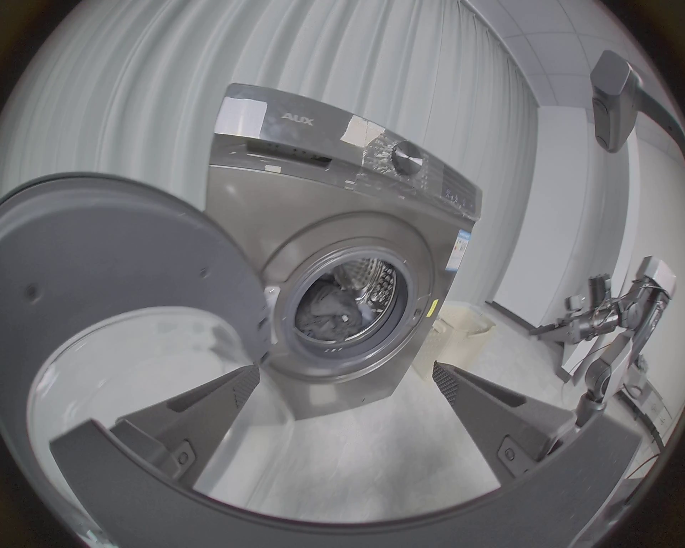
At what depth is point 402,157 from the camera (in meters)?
0.266

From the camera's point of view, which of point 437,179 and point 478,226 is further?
point 478,226

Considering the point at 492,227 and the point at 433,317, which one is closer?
the point at 433,317

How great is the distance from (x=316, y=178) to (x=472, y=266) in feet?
5.661

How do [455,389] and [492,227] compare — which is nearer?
[455,389]

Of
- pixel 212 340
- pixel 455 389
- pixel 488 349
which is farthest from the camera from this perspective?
pixel 488 349

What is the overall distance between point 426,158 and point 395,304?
1.200ft

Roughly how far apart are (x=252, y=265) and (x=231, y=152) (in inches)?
6.58

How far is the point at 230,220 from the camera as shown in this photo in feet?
0.767

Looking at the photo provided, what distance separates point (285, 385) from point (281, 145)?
1.659ft

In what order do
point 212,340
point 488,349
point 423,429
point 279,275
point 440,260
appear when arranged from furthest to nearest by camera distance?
1. point 488,349
2. point 423,429
3. point 440,260
4. point 279,275
5. point 212,340

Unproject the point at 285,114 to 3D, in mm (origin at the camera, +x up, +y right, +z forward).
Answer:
(213, -75, 194)

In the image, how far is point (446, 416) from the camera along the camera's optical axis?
0.617 m

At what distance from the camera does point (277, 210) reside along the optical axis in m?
0.252

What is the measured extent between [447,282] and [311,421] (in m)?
0.644

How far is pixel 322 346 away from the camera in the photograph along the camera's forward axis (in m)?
0.487

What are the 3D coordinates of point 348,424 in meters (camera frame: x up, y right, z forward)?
(-0.546, 0.023, 0.559)

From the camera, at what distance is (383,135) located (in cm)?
25.6

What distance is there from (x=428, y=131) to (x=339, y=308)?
99.5 cm

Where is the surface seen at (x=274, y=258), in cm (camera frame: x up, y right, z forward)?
(2.4, -10.8, 28.6)

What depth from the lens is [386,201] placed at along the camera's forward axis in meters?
0.304

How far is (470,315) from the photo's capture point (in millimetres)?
944

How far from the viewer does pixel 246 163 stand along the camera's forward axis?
0.209 meters
